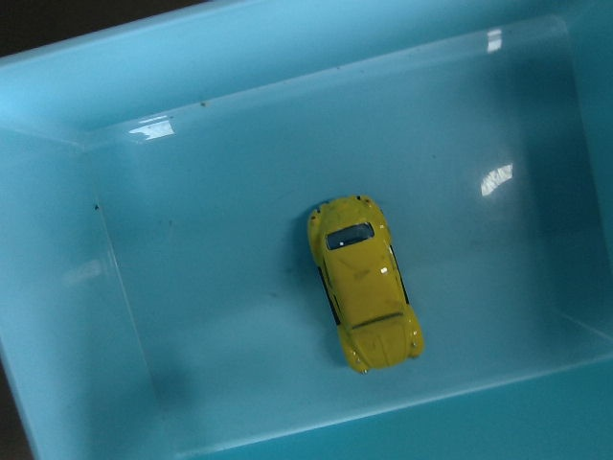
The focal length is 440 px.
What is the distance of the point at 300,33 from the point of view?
0.21 metres

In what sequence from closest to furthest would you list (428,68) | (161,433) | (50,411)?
(50,411), (428,68), (161,433)

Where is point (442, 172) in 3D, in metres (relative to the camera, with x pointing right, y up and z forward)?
(0.083, 0.035, 0.272)

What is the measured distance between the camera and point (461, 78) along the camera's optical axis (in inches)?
10.50

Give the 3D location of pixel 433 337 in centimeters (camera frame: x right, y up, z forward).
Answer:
(7.9, -6.9, 28.0)

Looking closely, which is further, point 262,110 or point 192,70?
point 262,110

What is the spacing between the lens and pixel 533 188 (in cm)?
27.1

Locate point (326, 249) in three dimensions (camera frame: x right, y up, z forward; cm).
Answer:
(1.0, -1.2, 24.3)

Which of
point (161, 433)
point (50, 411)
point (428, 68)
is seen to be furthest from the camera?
point (161, 433)

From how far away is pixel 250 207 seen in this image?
0.28m

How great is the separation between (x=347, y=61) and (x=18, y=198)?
0.19 meters

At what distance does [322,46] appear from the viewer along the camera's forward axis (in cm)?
23.2

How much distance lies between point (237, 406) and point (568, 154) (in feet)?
0.85

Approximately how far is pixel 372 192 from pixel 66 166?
0.18m

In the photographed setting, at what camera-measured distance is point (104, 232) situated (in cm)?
27.9

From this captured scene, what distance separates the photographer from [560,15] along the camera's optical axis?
0.847 ft

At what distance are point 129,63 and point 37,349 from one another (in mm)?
136

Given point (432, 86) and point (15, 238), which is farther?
point (432, 86)

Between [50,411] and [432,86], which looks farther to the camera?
[432,86]

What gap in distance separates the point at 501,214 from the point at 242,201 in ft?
0.52

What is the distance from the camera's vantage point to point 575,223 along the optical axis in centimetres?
27.2

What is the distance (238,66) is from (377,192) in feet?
0.36

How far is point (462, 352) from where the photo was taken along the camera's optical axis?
11.03 inches
